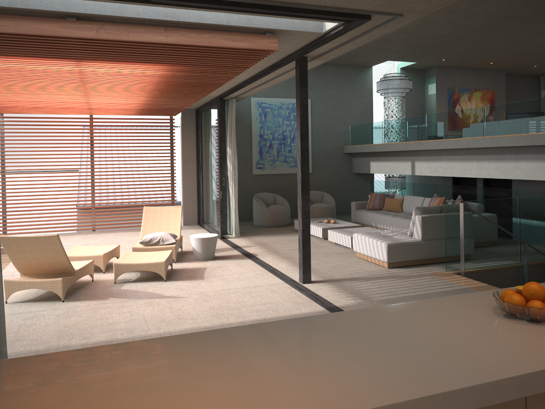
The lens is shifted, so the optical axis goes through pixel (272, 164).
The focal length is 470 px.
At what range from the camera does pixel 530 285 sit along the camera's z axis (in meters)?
2.07

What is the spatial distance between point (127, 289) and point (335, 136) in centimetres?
855

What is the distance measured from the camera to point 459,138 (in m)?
9.39

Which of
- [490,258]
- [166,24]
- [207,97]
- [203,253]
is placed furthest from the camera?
[207,97]

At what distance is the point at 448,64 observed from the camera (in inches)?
542

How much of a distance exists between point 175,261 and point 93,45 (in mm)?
4043

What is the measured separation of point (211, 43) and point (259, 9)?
2.66ft

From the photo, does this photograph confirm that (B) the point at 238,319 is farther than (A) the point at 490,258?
No

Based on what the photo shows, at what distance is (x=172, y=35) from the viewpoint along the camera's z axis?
4.52 metres

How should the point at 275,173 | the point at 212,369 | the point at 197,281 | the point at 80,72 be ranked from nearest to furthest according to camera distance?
the point at 212,369 → the point at 80,72 → the point at 197,281 → the point at 275,173

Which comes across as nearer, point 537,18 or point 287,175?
point 537,18

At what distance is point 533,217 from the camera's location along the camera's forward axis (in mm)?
7199

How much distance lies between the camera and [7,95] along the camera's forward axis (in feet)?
25.6

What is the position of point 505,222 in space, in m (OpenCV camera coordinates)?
(3.47, 0.85, 7.01)

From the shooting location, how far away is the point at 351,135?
13.4 meters

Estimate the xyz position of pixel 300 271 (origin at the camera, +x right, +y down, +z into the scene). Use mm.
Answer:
(372, 1390, 6150)

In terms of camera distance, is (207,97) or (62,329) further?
(207,97)

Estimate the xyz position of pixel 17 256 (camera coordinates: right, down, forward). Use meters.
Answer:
(-3.05, 1.10, 5.62)

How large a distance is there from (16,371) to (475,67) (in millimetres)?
14977

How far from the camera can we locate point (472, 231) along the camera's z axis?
268 inches

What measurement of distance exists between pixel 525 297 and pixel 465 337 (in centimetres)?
42

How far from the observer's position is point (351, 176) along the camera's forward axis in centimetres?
1359

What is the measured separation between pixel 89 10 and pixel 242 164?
844 cm
